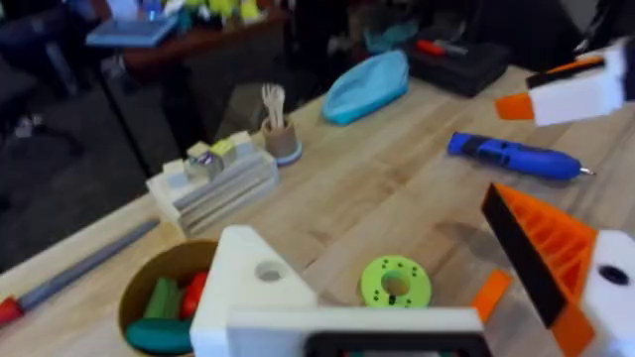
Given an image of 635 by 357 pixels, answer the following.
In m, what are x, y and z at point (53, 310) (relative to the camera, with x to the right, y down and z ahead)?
(-0.354, 0.175, 0.489)

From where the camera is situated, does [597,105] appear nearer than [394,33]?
Yes

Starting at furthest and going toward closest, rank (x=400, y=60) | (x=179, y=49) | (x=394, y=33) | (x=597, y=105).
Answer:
(x=394, y=33)
(x=179, y=49)
(x=400, y=60)
(x=597, y=105)

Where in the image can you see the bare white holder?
(220, 190)

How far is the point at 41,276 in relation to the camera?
20.84 inches

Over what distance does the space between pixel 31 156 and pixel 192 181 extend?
2.304 metres

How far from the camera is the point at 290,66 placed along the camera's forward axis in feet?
9.388

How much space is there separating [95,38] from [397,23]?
1.821m

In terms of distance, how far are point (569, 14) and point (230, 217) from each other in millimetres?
1837

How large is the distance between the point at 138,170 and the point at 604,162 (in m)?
2.137

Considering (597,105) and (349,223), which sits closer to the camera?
(597,105)

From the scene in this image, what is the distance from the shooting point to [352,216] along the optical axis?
574mm

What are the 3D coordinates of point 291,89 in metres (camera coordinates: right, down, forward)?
(-0.169, -0.665, 2.600)

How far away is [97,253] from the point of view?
0.545m

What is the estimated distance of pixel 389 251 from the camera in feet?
1.714

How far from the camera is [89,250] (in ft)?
1.834

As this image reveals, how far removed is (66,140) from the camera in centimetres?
236.5

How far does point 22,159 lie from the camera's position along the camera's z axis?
7.345ft
